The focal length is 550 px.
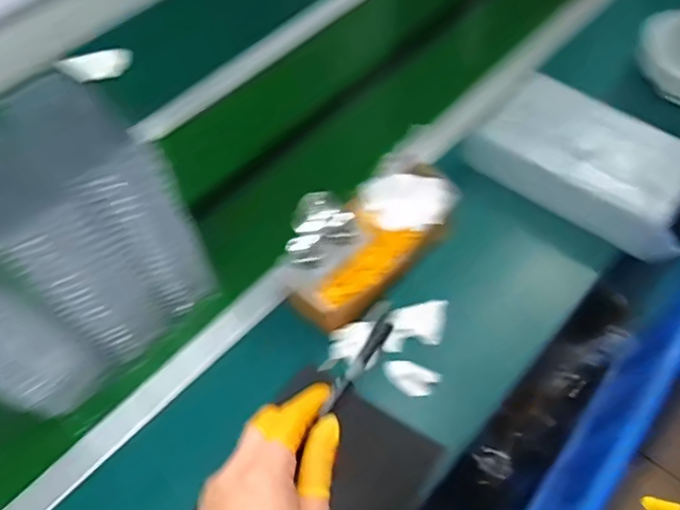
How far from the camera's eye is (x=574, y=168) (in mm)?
723

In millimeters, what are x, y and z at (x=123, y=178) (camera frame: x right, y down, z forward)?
(-216, -75, 581)

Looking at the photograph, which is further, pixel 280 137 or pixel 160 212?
pixel 280 137

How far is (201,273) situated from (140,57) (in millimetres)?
488

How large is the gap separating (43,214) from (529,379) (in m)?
0.751

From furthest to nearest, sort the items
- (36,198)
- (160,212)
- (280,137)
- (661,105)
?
(661,105) → (280,137) → (160,212) → (36,198)

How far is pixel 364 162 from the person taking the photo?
0.778 m

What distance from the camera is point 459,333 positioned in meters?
0.746

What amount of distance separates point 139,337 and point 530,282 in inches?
20.53

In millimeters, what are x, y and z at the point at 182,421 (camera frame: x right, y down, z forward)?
(-246, 264, 875)

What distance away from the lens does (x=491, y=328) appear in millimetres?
759

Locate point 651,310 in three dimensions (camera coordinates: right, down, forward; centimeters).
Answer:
(51.0, 9.2, 87.1)

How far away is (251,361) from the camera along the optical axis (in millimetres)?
884

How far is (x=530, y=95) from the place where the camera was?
2.535 feet

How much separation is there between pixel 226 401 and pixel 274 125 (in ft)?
1.430

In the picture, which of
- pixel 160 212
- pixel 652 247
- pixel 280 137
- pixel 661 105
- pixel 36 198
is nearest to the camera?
pixel 36 198

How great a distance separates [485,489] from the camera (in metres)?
0.815

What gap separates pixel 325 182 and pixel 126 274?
31.2cm

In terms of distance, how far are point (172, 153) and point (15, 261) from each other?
0.384 metres

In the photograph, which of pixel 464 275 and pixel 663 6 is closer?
pixel 464 275

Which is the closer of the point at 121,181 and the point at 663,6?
the point at 121,181

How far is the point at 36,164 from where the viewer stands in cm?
56.4

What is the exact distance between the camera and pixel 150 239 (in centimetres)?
62.6
